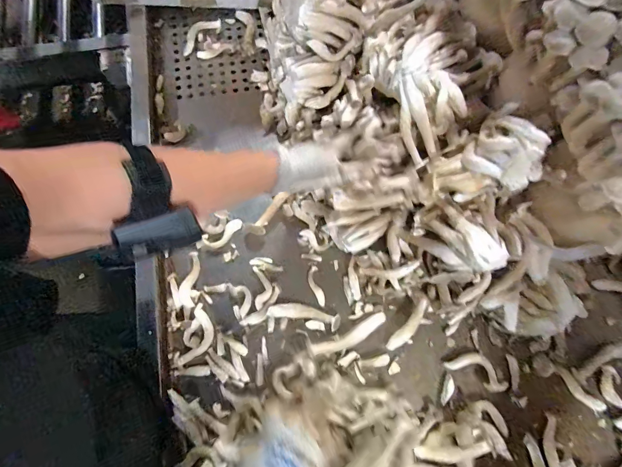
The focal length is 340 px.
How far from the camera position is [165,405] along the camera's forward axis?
457 millimetres

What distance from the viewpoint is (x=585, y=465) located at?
1.498ft

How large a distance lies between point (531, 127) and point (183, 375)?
1.729 ft

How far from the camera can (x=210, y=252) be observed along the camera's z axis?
0.530m

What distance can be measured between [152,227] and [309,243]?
10.40 inches

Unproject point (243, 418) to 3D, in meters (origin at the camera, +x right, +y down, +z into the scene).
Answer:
(-0.090, 0.246, 0.453)

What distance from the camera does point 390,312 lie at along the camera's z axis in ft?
1.633

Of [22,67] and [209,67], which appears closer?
[209,67]

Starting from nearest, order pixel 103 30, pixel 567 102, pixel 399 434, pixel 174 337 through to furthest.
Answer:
pixel 567 102 → pixel 399 434 → pixel 174 337 → pixel 103 30

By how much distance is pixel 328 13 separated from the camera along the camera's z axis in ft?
1.585

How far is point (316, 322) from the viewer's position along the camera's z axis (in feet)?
1.622

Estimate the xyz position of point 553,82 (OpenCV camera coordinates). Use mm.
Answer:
(253, -157, 354)

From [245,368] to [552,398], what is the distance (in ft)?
1.413

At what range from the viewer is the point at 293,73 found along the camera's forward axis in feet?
1.681

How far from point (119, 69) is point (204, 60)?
3.206ft

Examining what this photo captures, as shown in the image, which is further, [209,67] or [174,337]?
[209,67]

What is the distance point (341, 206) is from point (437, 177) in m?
0.132

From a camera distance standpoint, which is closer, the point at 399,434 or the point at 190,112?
the point at 399,434

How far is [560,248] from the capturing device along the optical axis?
0.453 metres

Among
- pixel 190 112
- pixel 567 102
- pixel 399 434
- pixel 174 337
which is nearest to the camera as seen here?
pixel 567 102

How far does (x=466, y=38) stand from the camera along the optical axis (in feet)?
1.528

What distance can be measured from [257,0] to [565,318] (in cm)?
72.3

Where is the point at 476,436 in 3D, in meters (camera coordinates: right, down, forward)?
(0.214, 0.262, 0.438)
